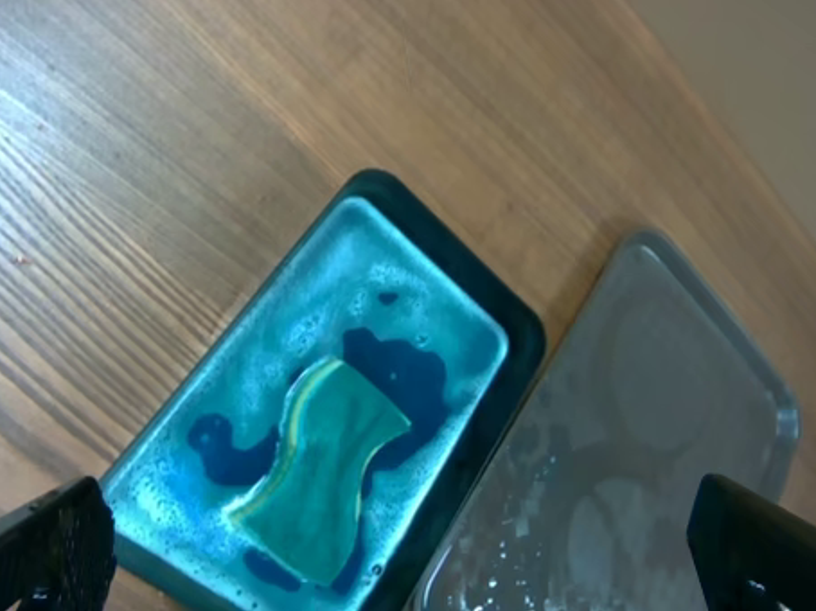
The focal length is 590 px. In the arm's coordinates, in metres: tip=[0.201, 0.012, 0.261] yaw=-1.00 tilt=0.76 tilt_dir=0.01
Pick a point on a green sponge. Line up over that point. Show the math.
Green sponge: at (299, 511)
Going straight down, the gripper lands at: (189, 429)
Error right in the image: about 0.068 m
Error up in the image: about -0.050 m
Image right, in the arm's axes = (cos(yaw), sin(yaw)) = (cos(-1.00), sin(-1.00)) = (0.540, -0.841)
Image up, in the arm's axes = (-sin(yaw), cos(yaw)) = (0.841, 0.540)
Move = error right * image right + error up * image up = 0.068 * (0.540, -0.841) + (-0.050) * (0.841, 0.540) = (-0.005, -0.084) m
Target = tip + move = (0.201, 0.012) + (-0.005, -0.084) = (0.196, -0.072) m
Distance to move = sqrt((-0.005)^2 + (-0.084)^2) = 0.084 m
Lined up before moving (within 0.02 m)? 0.084 >= 0.02, so no
